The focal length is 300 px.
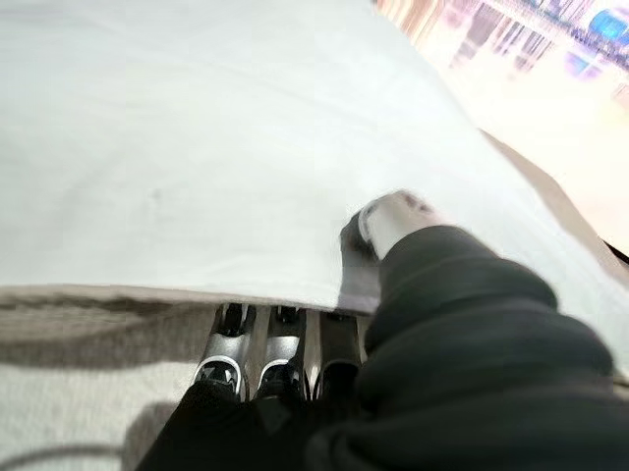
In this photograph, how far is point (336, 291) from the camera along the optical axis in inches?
4.40

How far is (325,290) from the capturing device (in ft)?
0.364
